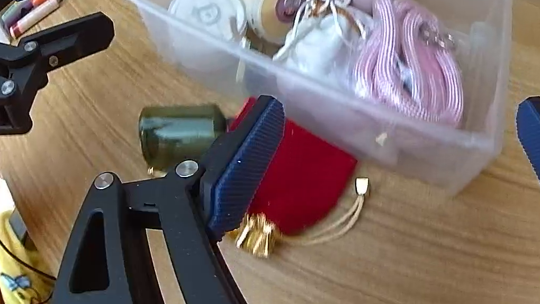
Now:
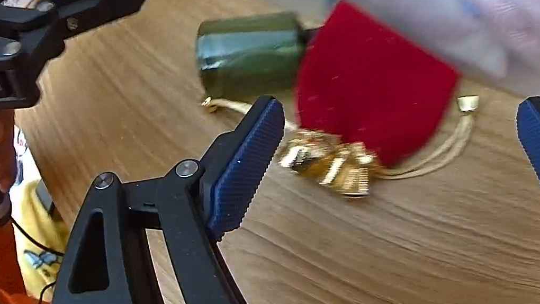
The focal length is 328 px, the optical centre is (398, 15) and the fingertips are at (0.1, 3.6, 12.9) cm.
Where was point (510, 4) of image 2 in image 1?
[389, 115]
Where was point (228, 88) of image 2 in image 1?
[166, 162]
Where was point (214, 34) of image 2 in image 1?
[153, 117]
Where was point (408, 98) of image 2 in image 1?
[307, 180]
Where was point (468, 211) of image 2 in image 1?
[359, 274]
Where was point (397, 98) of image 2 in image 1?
[298, 181]
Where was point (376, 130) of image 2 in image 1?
[280, 204]
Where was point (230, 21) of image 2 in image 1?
[165, 109]
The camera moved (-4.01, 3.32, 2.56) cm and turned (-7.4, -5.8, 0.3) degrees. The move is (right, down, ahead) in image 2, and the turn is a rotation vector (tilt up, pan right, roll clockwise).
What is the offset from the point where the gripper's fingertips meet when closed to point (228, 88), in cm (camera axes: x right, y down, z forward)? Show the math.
In image 1: (166, 162)
Lens distortion: too large to triangulate
Estimated depth ≈ 14.7 cm
Right of the camera ≈ -8.6 cm
Down from the camera ≈ 3.7 cm
Offset = (right, down, depth) - fingertips = (-8.6, 3.7, 14.7) - (0.1, 3.6, 12.9) = (-8.7, 0.1, 1.8) cm
Would closing now pinch that exact spot? no
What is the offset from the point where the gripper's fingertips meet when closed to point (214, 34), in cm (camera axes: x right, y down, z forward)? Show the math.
In image 1: (153, 117)
Lens distortion: too large to triangulate
Estimated depth ≈ 14.6 cm
Right of the camera ≈ -9.3 cm
Down from the camera ≈ 1.0 cm
Offset = (right, down, depth) - fingertips = (-9.3, 1.0, 14.6) - (0.1, 3.6, 12.9) = (-9.4, -2.6, 1.7) cm
Would closing now pinch that exact spot? no
